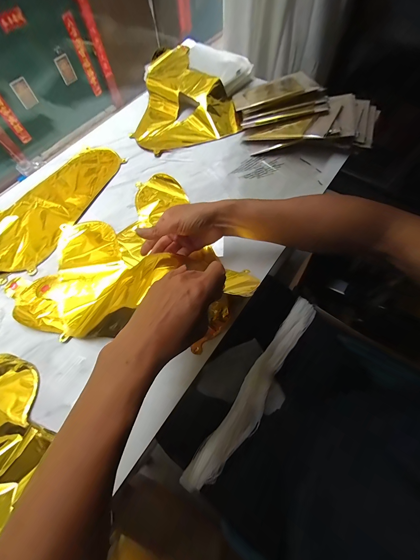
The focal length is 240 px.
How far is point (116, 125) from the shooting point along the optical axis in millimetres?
636

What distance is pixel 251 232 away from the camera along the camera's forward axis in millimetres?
376

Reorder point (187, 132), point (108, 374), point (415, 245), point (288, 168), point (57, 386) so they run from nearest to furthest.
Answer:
point (108, 374)
point (415, 245)
point (57, 386)
point (288, 168)
point (187, 132)

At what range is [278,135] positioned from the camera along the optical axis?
0.549 meters

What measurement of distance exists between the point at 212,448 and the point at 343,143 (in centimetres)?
68.9

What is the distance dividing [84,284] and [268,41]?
3.141ft

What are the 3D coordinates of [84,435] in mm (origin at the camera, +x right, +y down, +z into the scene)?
(-91, 113, 174)

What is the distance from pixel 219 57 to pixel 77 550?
38.17 inches

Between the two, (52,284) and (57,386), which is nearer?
(57,386)

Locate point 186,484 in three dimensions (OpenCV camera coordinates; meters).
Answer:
(-0.047, 0.409, 0.478)

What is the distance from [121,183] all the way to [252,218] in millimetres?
354

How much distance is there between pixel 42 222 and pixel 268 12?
895 millimetres

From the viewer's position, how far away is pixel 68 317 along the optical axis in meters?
0.412

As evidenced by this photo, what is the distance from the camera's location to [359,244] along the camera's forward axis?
332 millimetres

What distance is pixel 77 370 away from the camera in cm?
37.3

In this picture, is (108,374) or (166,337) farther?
(166,337)

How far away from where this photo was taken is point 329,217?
33.0cm

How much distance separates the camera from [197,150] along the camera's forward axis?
58.3 cm

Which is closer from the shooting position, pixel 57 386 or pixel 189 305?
pixel 189 305

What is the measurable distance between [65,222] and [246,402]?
546 millimetres

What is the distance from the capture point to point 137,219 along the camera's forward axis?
50.2cm

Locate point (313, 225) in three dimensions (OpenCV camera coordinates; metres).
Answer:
(0.148, -0.078, 0.342)

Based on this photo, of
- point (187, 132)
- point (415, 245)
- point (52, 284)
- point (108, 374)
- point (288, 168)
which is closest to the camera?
point (108, 374)
